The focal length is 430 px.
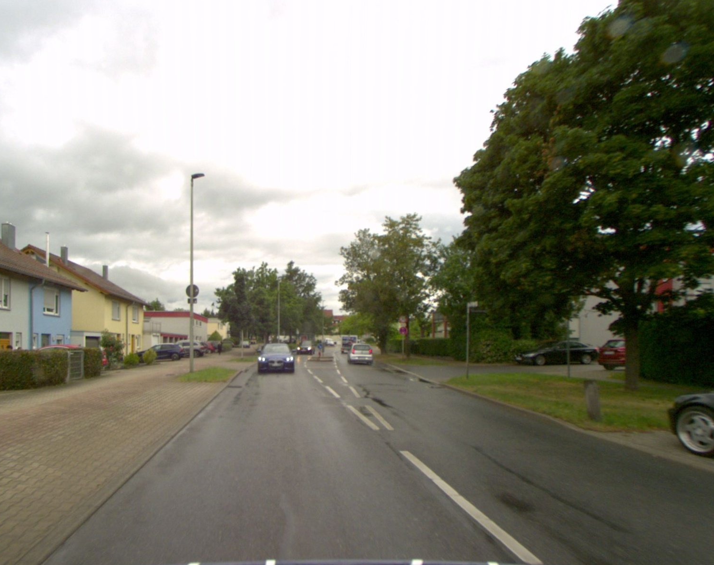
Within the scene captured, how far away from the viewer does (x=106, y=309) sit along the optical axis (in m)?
30.2

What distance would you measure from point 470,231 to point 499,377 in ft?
19.5

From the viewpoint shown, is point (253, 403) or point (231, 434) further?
point (253, 403)

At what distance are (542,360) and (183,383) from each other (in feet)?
69.4

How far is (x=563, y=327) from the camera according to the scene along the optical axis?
111ft

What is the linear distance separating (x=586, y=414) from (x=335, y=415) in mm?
4784

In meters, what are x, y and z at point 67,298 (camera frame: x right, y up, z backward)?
(-18.04, -0.86, -24.26)

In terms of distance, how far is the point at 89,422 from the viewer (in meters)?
7.49

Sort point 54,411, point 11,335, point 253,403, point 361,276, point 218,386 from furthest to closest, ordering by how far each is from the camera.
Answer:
point 361,276, point 11,335, point 218,386, point 253,403, point 54,411

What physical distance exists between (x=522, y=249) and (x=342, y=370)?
38.9 feet

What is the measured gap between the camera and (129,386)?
1295cm

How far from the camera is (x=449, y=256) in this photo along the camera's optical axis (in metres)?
32.3

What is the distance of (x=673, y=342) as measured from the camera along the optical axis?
661 inches

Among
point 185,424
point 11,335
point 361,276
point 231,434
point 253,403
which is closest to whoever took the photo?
point 231,434

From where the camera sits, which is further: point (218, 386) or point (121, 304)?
point (121, 304)

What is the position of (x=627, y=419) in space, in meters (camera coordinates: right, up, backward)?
(4.82, -2.57, -8.82)

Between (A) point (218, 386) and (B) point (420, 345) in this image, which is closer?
(A) point (218, 386)

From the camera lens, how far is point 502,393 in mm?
12474

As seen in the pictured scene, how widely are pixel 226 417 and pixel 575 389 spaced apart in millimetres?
10340

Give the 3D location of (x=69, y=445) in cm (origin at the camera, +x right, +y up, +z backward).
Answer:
(-446, -249, -575)

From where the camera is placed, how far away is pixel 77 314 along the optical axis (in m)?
29.7

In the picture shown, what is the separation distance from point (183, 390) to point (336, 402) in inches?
204

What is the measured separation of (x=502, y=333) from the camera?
29756mm
